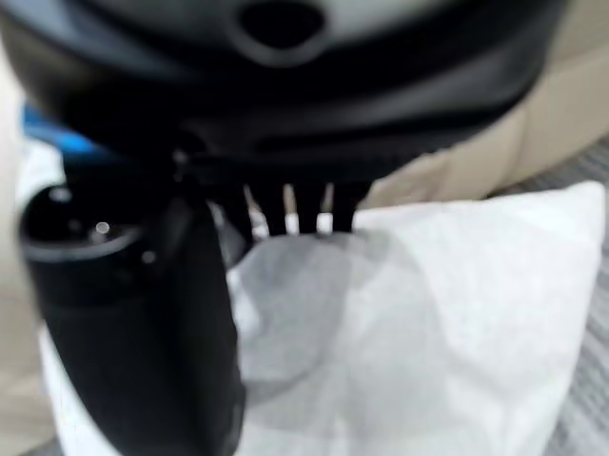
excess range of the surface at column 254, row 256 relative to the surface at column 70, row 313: 9.1 centimeters.
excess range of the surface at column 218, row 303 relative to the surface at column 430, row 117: 3.0 centimeters.
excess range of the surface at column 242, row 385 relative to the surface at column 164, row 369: 3.3 centimeters.
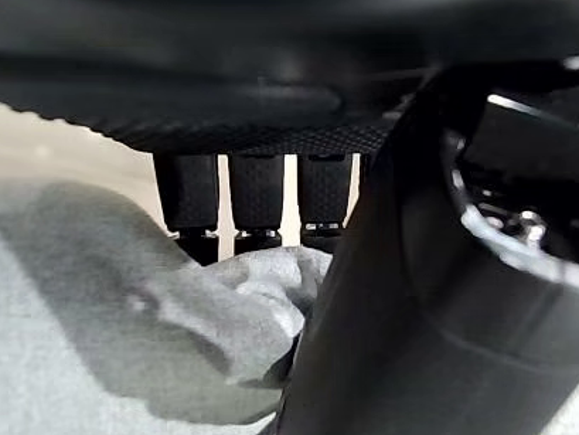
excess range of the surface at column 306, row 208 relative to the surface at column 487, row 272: 6.6 centimeters.
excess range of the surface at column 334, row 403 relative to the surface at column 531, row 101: 3.1 centimeters.
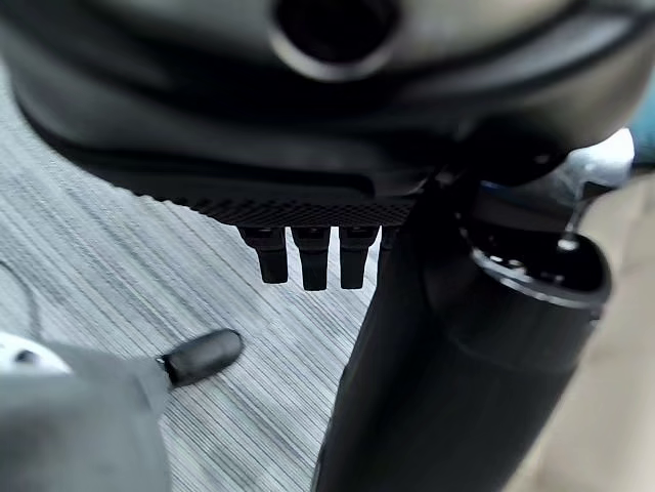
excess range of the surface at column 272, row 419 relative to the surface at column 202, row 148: 51.3 centimeters.
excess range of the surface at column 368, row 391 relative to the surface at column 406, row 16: 3.5 centimeters.
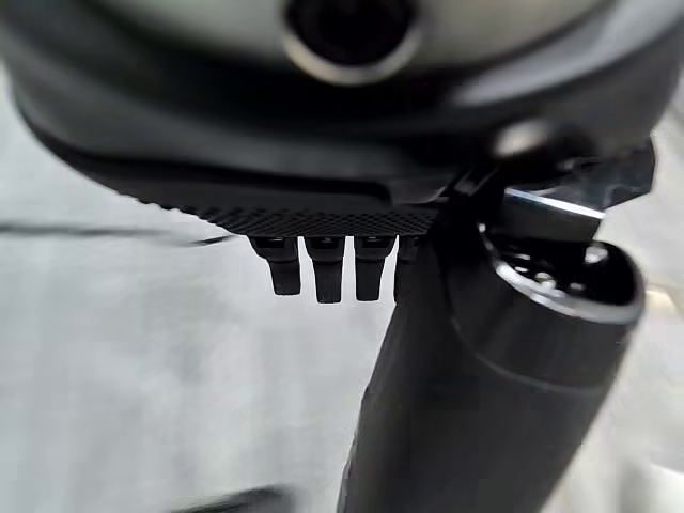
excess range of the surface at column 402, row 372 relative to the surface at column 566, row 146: 2.6 centimeters.
